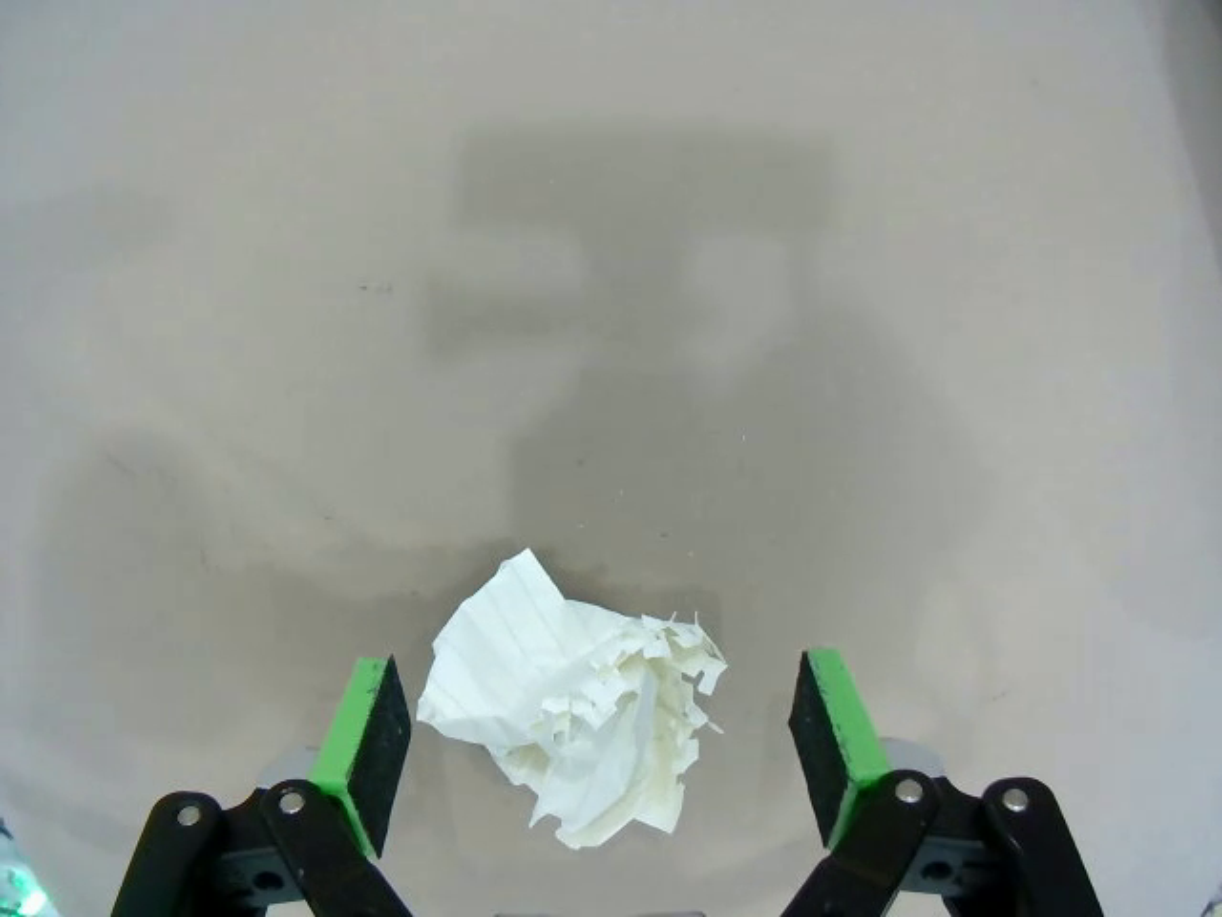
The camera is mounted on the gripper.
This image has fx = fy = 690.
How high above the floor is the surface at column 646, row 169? 0.0in.
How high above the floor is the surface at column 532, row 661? 0.9in.
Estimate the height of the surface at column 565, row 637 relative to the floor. 0.9in.
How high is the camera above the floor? 5.8in.
